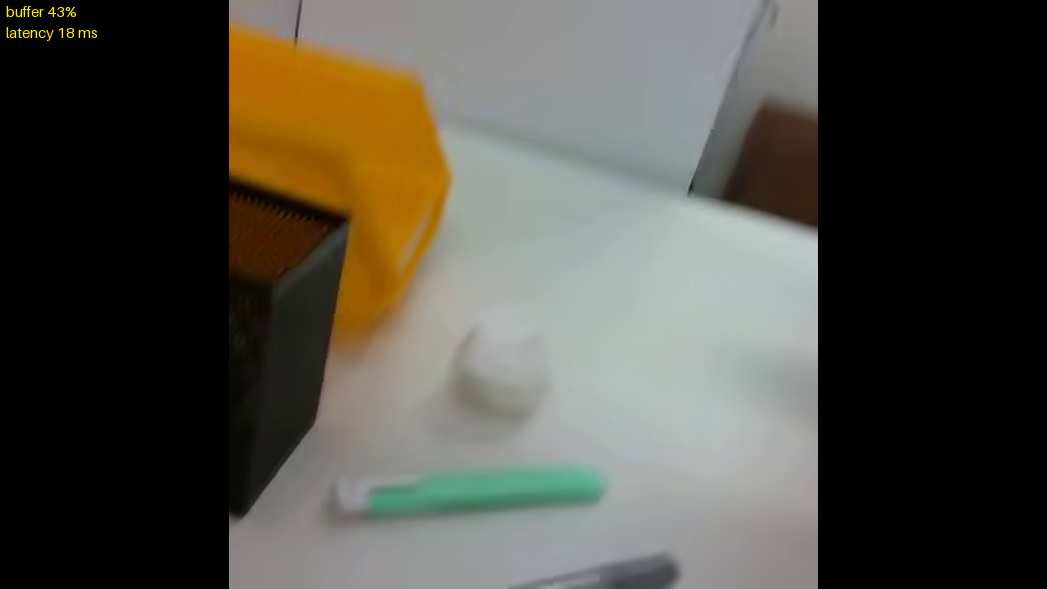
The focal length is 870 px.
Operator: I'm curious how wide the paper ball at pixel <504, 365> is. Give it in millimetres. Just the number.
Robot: 48
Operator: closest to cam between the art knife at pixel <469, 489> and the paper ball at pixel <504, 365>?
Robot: art knife
